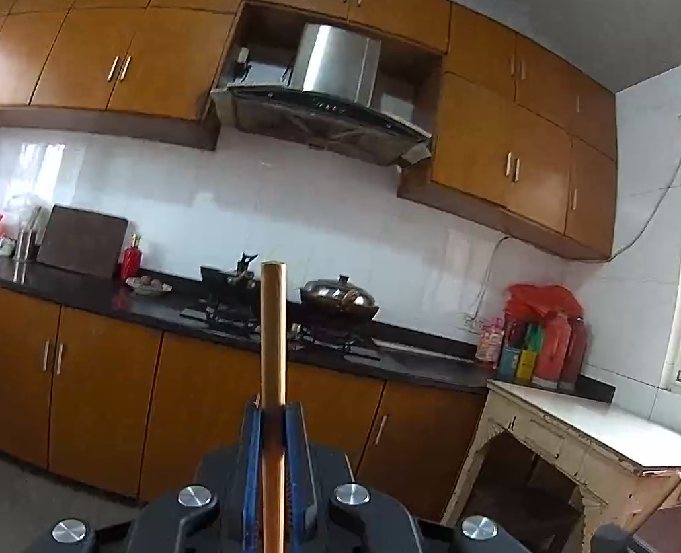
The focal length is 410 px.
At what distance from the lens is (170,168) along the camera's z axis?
1.757 m

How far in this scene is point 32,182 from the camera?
5.282 ft

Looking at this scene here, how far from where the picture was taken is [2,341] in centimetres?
108.2

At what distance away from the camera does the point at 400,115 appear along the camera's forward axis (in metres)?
1.963

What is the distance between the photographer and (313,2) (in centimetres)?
149.2

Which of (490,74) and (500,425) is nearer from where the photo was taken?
(500,425)

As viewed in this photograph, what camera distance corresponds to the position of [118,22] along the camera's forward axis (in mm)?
1330

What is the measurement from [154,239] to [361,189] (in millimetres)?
1000

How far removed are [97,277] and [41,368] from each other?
58.0 centimetres

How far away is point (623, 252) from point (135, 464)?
2.393m

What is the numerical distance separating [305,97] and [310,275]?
2.667 ft

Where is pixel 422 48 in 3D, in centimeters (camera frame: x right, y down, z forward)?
(40.0, -102.1, 160.7)

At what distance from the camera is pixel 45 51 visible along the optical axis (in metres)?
1.265

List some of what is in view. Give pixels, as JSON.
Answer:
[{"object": "wooden chopstick", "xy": [274, 361]}, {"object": "kitchen counter", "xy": [118, 298]}, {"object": "worn white side table", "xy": [620, 446]}]

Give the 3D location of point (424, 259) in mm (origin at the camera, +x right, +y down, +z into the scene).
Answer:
(414, -85, 1989)

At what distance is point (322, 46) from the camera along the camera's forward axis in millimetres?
1549

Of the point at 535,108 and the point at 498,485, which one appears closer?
the point at 498,485

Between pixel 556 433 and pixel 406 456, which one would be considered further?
pixel 406 456
